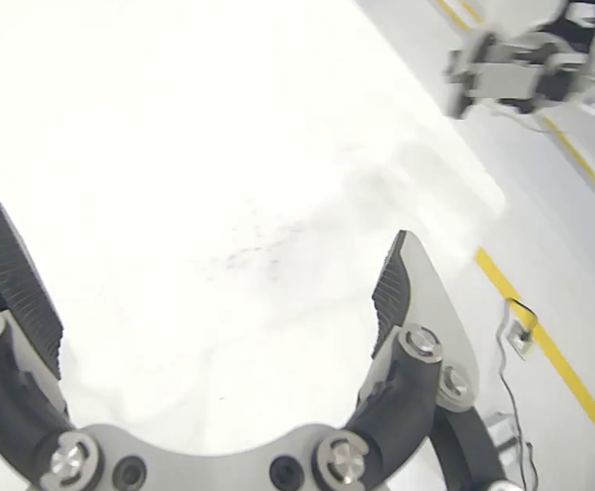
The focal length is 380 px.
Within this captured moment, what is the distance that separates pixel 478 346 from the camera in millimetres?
1581

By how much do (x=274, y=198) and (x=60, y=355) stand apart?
261 mm

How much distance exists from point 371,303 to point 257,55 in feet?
1.152

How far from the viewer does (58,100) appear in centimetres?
31.3

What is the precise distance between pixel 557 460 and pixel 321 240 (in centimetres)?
169.0

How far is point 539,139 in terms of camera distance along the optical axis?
8.468 ft

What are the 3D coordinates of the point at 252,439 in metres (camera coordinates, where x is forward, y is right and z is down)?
(0.323, -0.037, 0.163)

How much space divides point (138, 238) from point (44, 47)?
0.750 feet

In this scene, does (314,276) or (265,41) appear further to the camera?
(265,41)

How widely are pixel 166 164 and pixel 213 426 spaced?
0.243 metres

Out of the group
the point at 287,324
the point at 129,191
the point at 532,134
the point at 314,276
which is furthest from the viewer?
the point at 532,134

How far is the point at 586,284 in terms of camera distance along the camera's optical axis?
2210 millimetres

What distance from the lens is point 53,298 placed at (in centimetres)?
26.2

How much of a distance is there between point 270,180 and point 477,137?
204.6 centimetres

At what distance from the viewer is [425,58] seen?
2.379 m

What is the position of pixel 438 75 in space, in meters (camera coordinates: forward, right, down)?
(2.378, 0.850, -1.031)

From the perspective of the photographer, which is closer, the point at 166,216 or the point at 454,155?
the point at 166,216

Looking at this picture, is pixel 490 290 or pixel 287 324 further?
pixel 490 290

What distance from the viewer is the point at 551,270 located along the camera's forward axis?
2.071m

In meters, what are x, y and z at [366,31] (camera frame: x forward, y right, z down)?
(0.658, 0.123, -0.374)

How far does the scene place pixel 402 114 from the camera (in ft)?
2.041

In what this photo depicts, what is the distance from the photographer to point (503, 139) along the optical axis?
230.4 cm

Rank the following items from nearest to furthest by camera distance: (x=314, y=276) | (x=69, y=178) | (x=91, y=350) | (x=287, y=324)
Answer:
(x=91, y=350) < (x=69, y=178) < (x=287, y=324) < (x=314, y=276)
